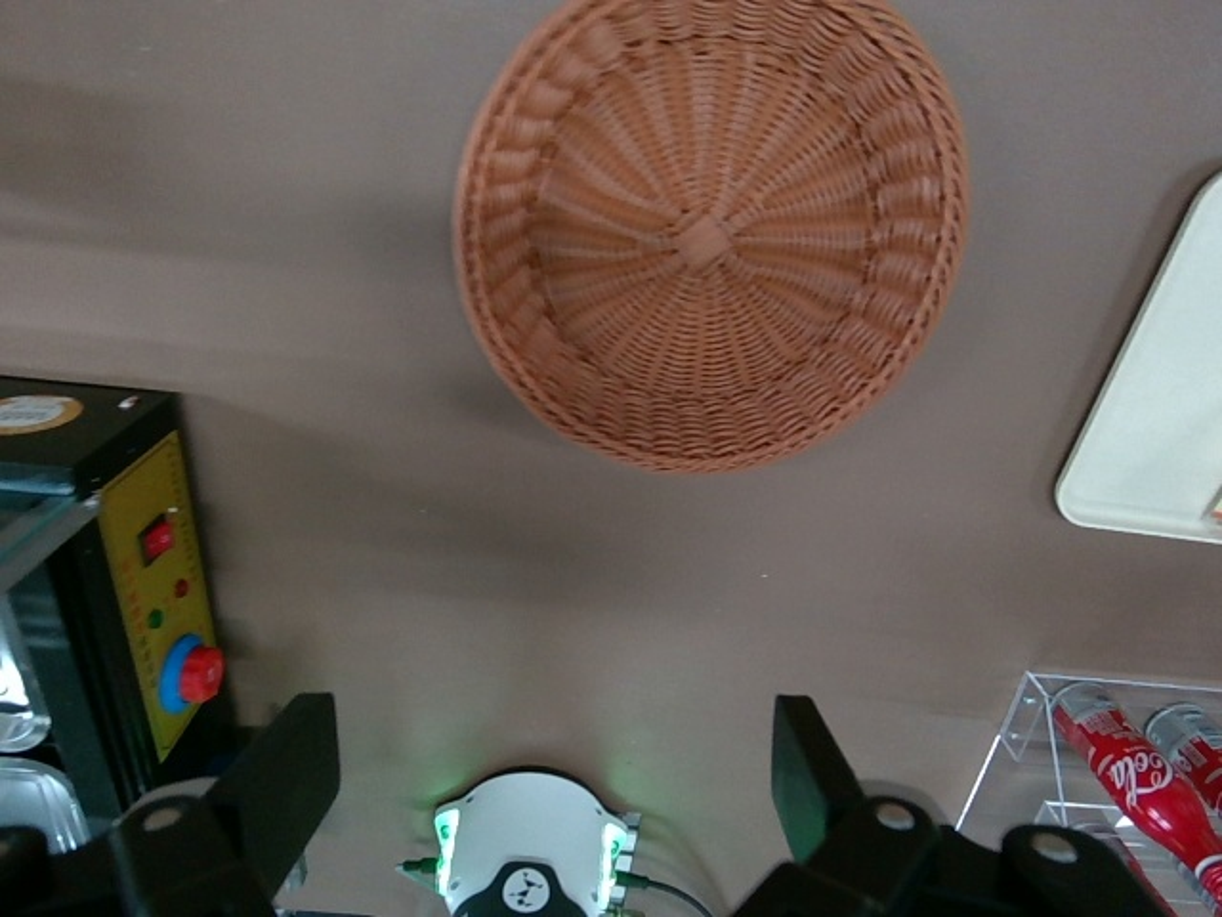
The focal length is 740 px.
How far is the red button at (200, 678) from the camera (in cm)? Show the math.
Real size ~ 4.1 cm
Edges: (195, 701), (209, 646)
Apparent size = sqrt((209 - 195)**2 + (701 - 646)**2) = 57 px
Distance from the camera = focal length * real size / apparent size = 740 * 4.1 / 57 = 53.2 cm
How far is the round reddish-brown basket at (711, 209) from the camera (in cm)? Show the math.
Real size ~ 29.1 cm
Edges: (457, 235), (963, 235)
Apparent size = 963 - 457 = 506 px
Distance from the camera = focal length * real size / apparent size = 740 * 29.1 / 506 = 42.6 cm
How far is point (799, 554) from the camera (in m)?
0.589
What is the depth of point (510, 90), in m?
0.387
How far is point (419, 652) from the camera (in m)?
0.632
